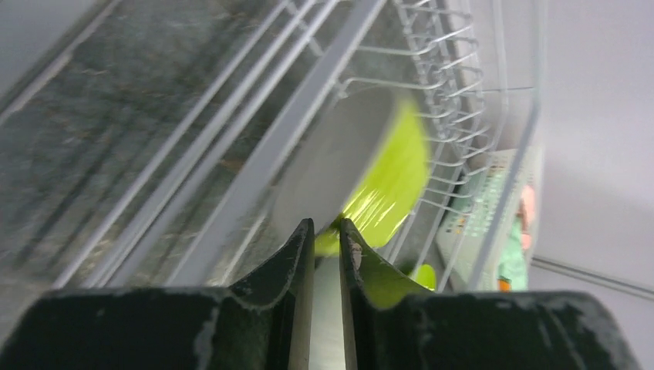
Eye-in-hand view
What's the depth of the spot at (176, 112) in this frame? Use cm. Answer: Measured from the camera, the spot at (176, 112) is 18.4 centimetres away.
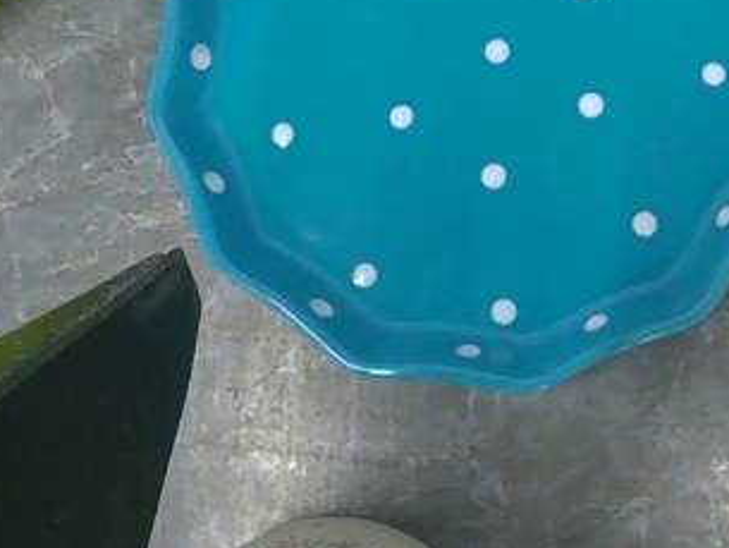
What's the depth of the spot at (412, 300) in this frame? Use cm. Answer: Measured from the camera, the spot at (412, 300) is 30.9 centimetres away.
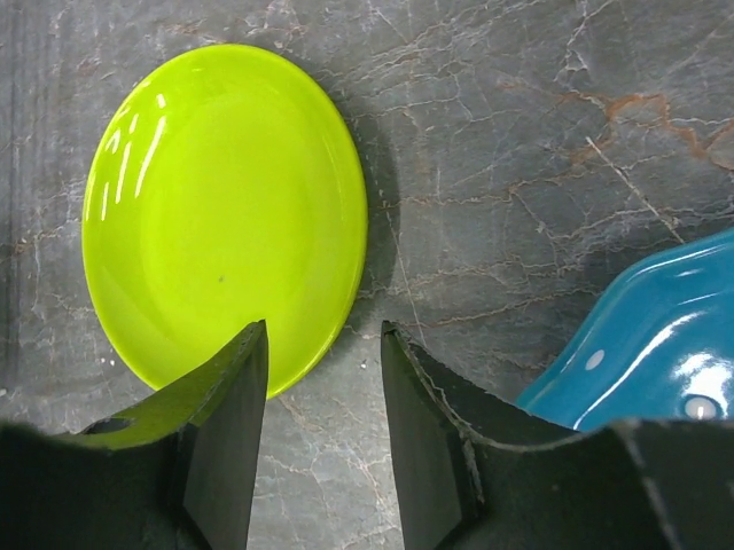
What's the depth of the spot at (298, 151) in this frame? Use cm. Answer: Measured from the camera, the spot at (298, 151) is 19.3 centimetres away.
